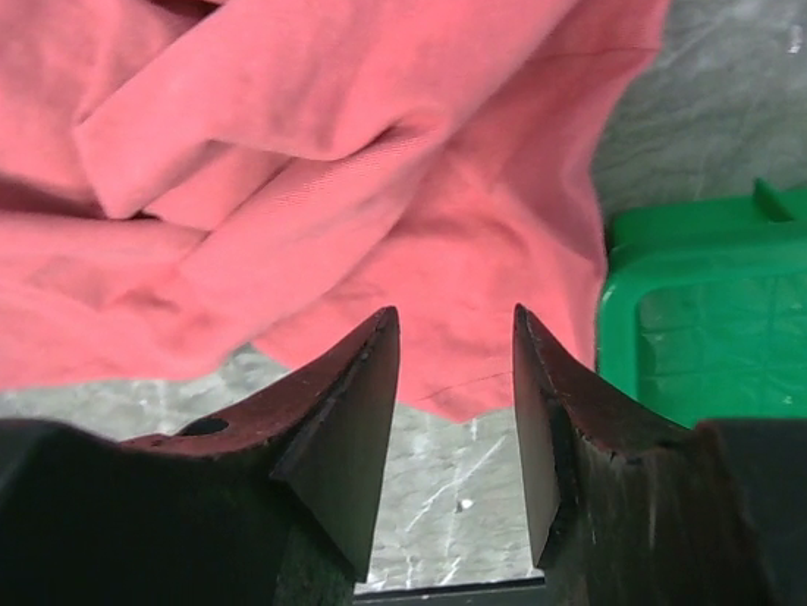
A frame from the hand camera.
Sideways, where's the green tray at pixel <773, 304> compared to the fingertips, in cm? About 12.7 centimetres to the right, I think.
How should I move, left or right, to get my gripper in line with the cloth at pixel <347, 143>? Left, I think.
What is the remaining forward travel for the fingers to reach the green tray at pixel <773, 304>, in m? Close to 0.053 metres.
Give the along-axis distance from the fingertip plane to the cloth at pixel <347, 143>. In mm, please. 53 millimetres in the pointing direction.
